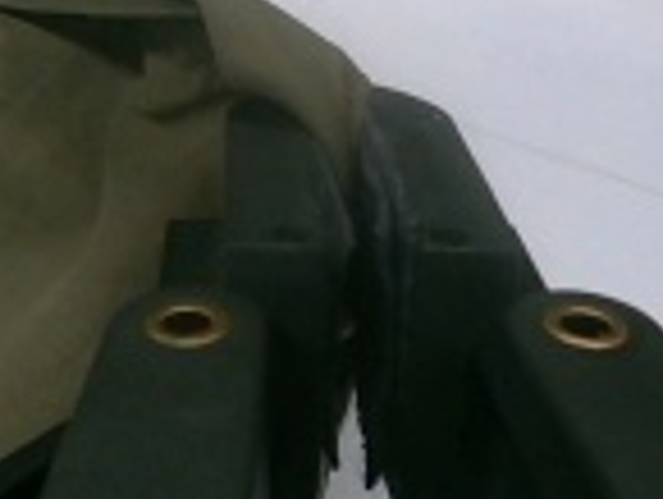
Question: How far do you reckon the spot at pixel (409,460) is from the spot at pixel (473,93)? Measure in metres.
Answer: 0.198 m.

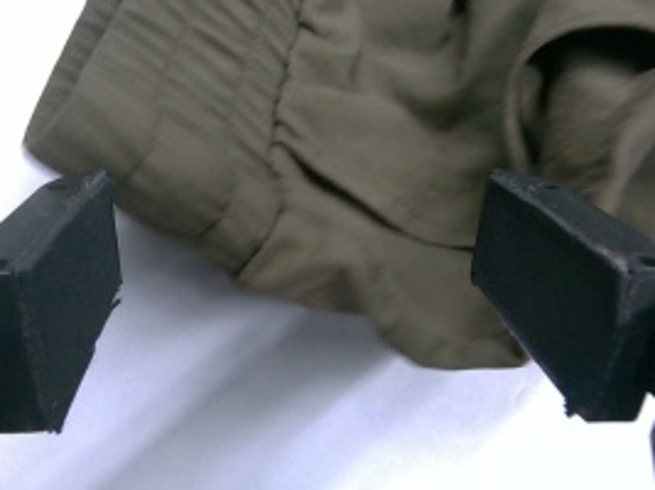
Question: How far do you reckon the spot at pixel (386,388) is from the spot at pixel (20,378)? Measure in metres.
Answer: 0.102 m.

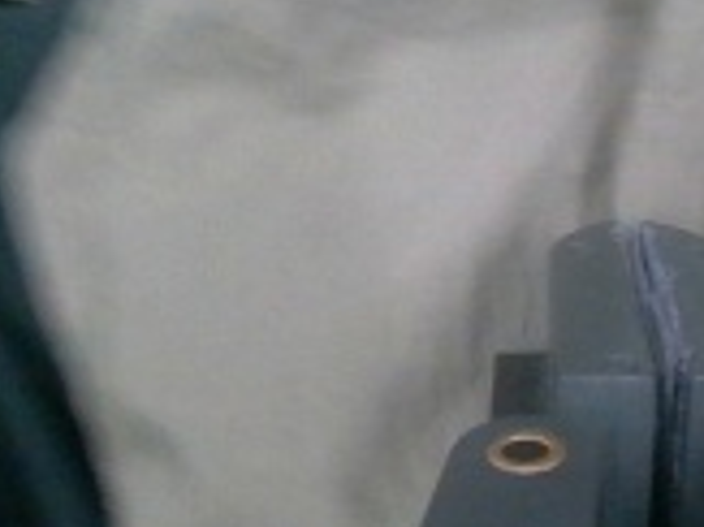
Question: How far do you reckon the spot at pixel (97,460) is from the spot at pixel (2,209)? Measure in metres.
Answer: 0.065 m.

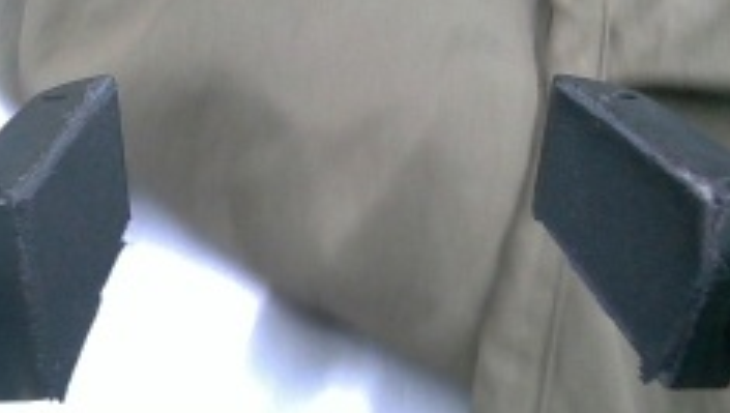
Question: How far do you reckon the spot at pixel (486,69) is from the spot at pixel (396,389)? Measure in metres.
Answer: 0.075 m.

